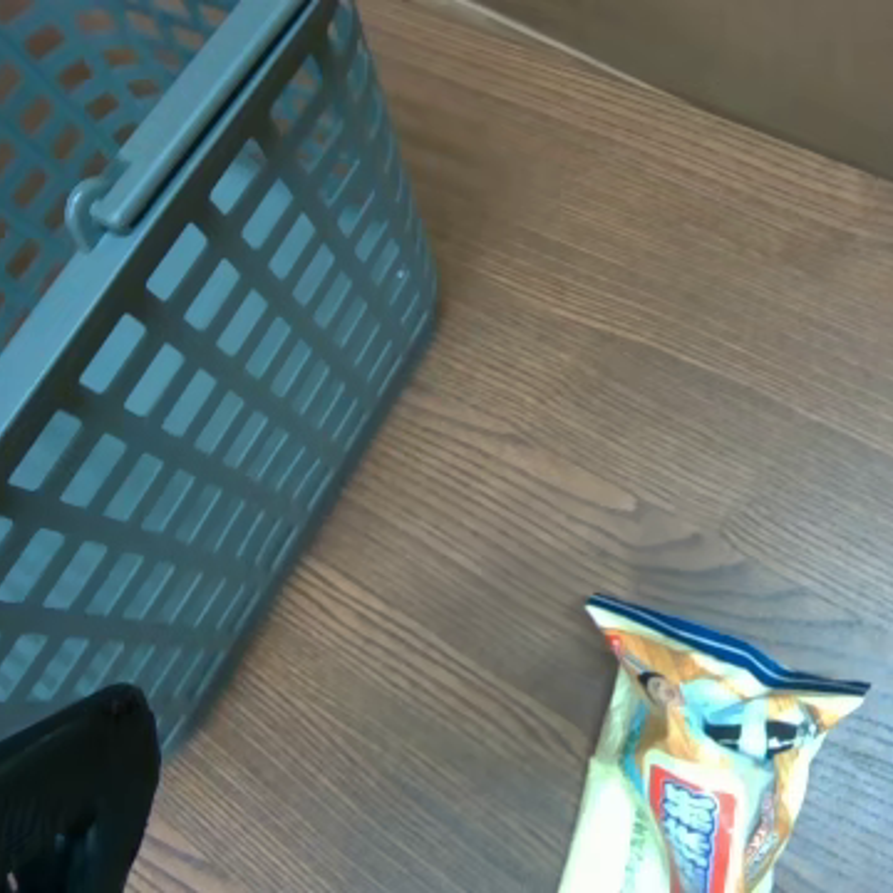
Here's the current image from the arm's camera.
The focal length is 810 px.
The packet sits 332 millimetres from the gripper's fingertips.
